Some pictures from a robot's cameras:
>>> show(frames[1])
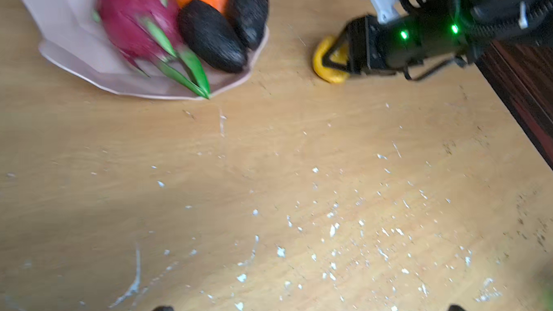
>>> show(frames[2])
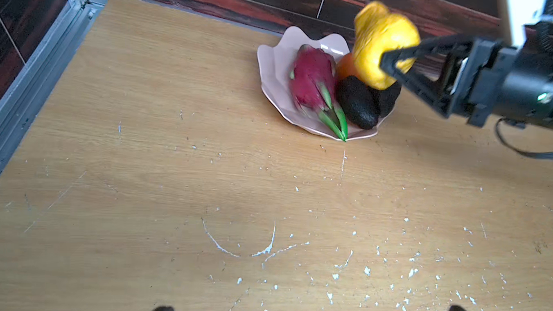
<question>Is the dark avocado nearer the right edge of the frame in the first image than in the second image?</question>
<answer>no</answer>
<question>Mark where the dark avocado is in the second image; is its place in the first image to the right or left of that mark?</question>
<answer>left</answer>
